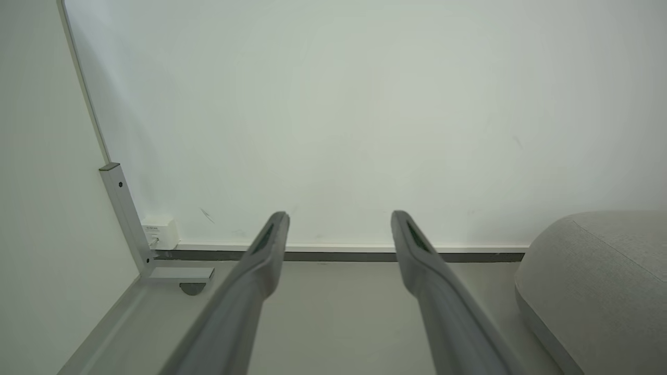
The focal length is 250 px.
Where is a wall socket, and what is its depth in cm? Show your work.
Pixel: (158, 225)
Opposite edges: (160, 216), (160, 249)
Size in pixels = 249 - 216 = 33 px
Real size ≈ 10.0 cm
Distance from the camera = focal length × real size / size in pixels = 250 × 10.0 / 33 = 75.8 cm
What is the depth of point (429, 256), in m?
0.079
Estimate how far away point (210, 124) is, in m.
0.635
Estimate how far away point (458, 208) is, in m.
0.772
